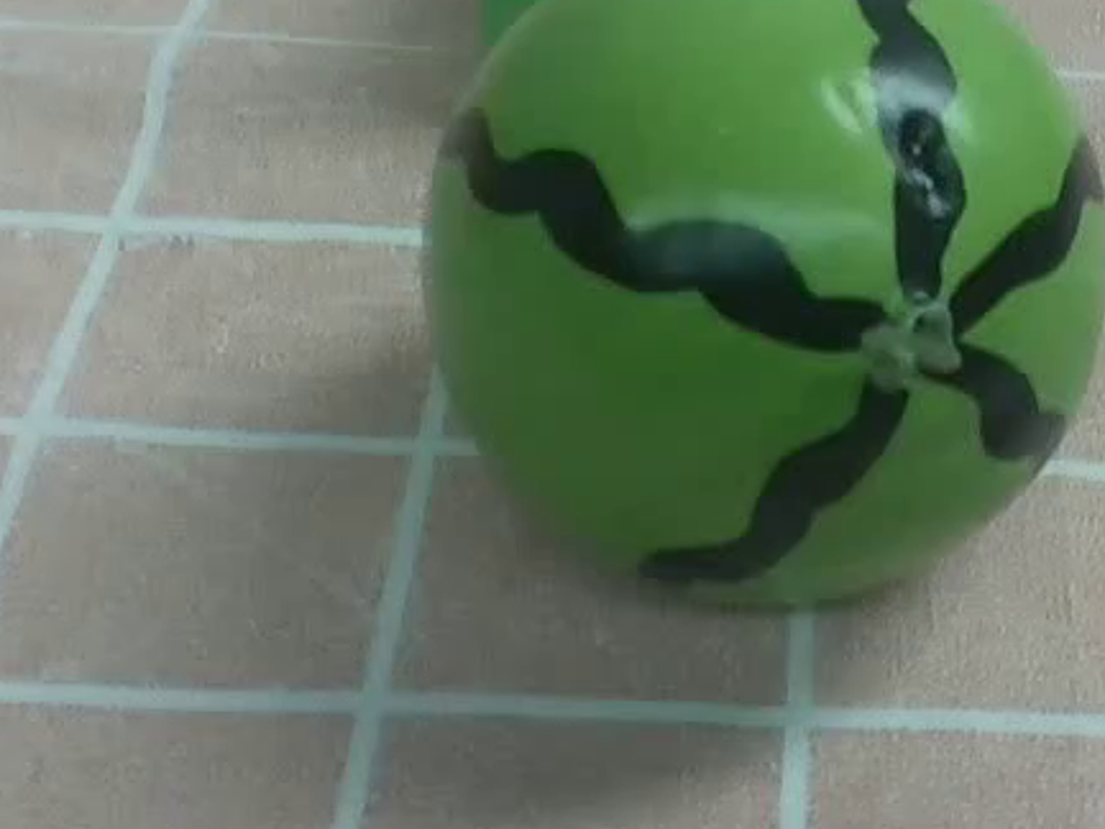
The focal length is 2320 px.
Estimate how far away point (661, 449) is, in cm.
23.6
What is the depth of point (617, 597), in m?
0.278
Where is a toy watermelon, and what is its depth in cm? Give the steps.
Location: (771, 198)
Endpoints: (458, 115), (1079, 405)
Apparent size = sqrt((1079 - 458)^2 + (405 - 115)^2) = 685 px
Physical size ≈ 7.4 cm
Distance = focal length * physical size / apparent size = 2320 * 7.4 / 685 = 25.1 cm
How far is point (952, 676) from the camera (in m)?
0.272
